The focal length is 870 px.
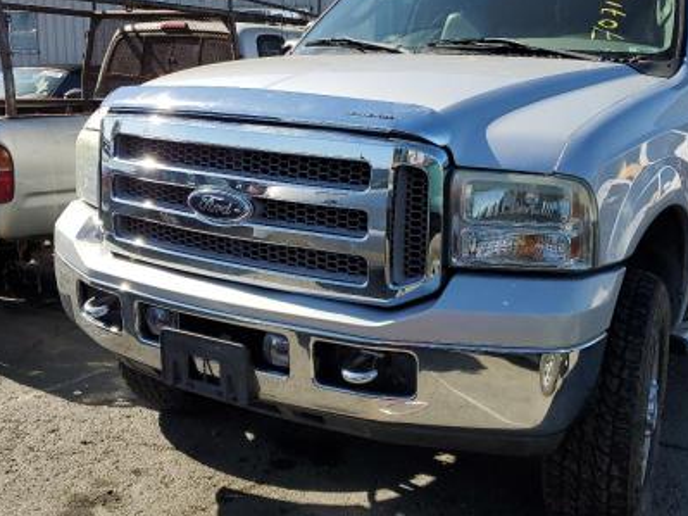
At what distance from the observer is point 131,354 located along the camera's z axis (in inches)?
116

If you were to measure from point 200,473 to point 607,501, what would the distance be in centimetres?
152

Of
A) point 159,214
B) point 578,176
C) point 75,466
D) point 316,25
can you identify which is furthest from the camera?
point 316,25

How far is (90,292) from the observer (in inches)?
123

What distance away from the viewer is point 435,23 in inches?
149

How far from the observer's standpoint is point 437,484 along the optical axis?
334 centimetres

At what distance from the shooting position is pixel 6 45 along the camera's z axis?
4.44 m

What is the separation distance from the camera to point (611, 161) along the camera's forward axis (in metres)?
2.47

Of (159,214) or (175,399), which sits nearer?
(159,214)

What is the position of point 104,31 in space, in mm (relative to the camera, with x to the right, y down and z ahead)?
(-1982, -1865, 7005)

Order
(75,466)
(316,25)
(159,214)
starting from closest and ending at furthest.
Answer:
1. (159,214)
2. (75,466)
3. (316,25)

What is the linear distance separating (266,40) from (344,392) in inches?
182

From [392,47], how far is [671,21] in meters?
1.14

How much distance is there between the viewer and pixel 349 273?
2496mm

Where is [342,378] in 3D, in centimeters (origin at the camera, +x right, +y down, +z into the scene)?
(-1, 35, 252)

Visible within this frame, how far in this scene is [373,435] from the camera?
256 centimetres

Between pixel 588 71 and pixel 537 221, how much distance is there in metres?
0.93

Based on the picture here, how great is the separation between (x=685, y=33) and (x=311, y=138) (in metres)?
1.82

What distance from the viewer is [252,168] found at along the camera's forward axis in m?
2.61

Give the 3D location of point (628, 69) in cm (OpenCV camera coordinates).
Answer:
(105, -69, 318)

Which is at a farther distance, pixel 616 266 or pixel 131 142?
pixel 131 142

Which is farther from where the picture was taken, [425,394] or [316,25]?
[316,25]

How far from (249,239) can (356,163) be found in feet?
1.46
